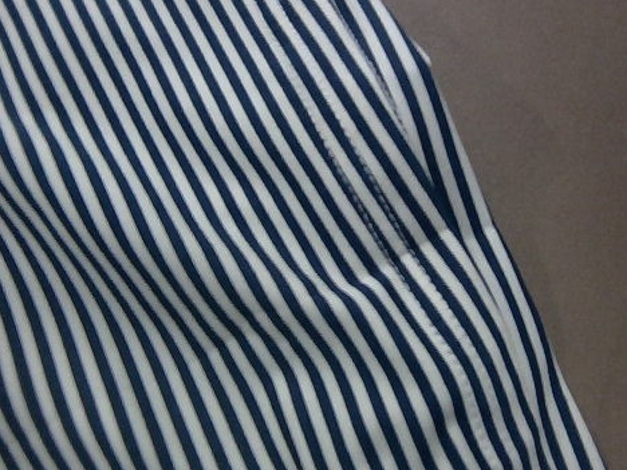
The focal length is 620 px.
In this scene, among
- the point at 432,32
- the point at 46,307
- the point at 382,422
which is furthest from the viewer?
the point at 432,32

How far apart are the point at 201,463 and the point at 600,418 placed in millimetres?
108

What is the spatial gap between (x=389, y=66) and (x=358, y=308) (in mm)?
73

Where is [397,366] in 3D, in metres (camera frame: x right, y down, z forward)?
(0.022, 0.034, 0.160)

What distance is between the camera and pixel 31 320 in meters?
0.177

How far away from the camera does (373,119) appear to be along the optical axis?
0.181m

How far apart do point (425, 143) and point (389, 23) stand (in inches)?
1.59

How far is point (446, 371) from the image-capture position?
16.0cm

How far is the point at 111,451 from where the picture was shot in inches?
6.50

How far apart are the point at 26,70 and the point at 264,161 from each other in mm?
80

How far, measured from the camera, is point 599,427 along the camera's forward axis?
163 millimetres

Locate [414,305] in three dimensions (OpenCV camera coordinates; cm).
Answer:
(2.7, 1.9, 16.7)

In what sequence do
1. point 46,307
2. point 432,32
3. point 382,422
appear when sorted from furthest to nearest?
point 432,32 → point 46,307 → point 382,422

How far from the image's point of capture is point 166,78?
192mm

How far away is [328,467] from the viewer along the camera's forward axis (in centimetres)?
15.8

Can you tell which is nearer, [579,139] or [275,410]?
[275,410]

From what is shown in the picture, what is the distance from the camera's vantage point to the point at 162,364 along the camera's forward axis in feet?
0.560

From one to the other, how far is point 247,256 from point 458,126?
0.077 metres

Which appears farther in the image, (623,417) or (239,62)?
(239,62)

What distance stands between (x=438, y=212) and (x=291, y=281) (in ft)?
0.152

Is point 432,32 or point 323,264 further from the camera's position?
point 432,32

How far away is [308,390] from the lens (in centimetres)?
16.3

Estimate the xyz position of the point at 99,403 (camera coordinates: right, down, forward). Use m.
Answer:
(-0.056, 0.045, 0.167)
